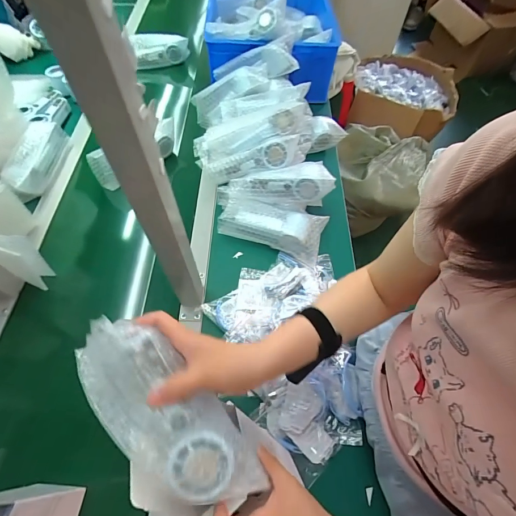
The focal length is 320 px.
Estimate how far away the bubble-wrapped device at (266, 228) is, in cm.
64.8
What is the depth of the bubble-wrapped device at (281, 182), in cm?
64.5
